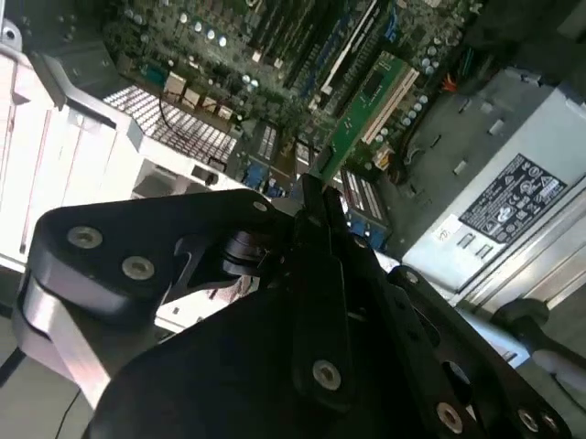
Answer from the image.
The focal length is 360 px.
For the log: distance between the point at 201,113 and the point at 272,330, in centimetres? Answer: 32.9 centimetres
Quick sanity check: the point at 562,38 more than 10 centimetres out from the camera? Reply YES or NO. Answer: YES
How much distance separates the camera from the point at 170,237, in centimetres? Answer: 8.7 centimetres
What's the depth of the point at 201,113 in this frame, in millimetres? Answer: 368 millimetres
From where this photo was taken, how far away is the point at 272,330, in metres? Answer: 0.078 metres
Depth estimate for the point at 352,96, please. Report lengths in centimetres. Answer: 37.6 centimetres
